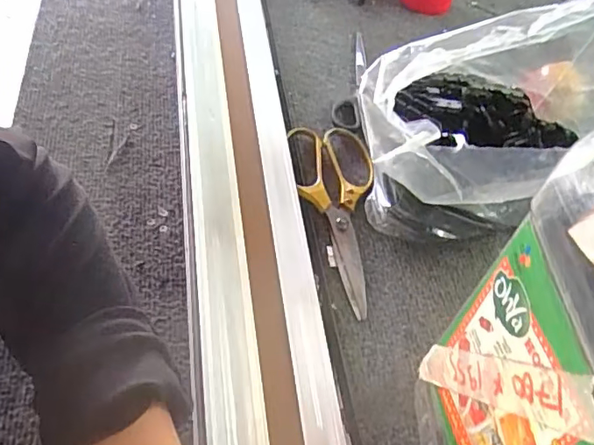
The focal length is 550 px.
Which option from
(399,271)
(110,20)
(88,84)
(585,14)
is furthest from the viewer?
(110,20)

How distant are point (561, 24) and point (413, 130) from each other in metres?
0.130

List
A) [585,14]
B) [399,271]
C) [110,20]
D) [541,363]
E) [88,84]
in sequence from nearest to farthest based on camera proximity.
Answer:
[541,363] → [585,14] → [399,271] → [88,84] → [110,20]

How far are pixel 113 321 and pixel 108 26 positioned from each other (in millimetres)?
415

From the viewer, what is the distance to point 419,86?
468 mm

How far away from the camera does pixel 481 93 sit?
0.462m

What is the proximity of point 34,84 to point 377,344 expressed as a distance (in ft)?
1.348

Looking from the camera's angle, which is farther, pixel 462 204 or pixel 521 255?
pixel 462 204

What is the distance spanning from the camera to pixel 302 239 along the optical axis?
1.406ft

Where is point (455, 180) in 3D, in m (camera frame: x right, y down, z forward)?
(0.110, -0.029, 0.384)

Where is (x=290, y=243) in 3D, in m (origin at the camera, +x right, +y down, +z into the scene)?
(-0.005, 0.016, 0.421)

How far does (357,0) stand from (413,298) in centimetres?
43.3

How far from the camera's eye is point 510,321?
0.794 ft

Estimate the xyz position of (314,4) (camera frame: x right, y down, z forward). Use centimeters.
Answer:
(2.2, -26.8, 68.1)

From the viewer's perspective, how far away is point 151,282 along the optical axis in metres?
0.432

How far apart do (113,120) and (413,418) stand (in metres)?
0.376

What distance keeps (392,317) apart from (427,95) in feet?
0.612

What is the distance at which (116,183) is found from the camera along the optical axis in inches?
19.13

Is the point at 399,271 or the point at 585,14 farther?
the point at 399,271

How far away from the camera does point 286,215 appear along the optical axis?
43.5 cm

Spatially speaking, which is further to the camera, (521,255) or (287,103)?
(287,103)

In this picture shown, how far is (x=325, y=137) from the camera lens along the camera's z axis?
0.529 m

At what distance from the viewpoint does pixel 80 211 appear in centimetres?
34.9
